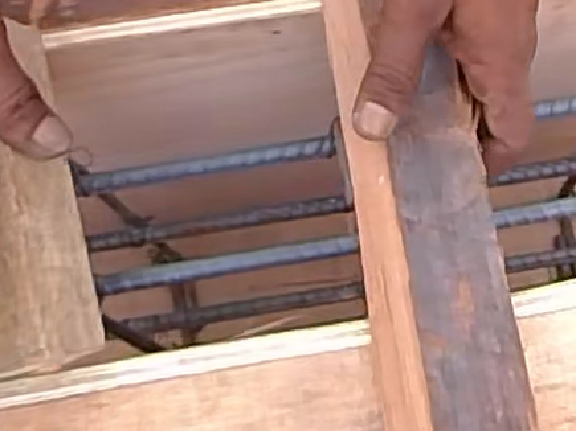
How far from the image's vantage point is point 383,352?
0.377m

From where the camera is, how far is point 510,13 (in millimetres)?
359

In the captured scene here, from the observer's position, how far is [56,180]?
0.396m

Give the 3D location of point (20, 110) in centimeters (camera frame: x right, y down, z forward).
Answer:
(-10.5, -4.3, 37.0)

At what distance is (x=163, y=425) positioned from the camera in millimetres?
388

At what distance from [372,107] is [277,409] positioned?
0.442 ft

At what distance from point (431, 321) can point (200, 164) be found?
0.161 meters

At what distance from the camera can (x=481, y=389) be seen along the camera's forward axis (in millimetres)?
359

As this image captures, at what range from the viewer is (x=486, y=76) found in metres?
0.372

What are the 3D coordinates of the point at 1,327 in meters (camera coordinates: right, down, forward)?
(-0.112, 0.044, 0.377)

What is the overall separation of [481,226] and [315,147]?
12.3 centimetres

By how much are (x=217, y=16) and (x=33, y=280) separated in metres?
0.152

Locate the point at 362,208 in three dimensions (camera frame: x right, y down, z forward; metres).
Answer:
(0.034, -0.003, 0.395)

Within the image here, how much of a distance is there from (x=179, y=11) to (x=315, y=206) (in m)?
0.189

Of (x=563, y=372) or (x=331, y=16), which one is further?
(x=331, y=16)

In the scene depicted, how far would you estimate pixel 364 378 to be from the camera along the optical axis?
1.261 feet

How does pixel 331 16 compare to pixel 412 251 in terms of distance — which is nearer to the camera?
pixel 412 251

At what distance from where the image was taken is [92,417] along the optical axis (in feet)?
1.291

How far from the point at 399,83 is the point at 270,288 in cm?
35.7

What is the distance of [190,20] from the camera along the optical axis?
434 mm
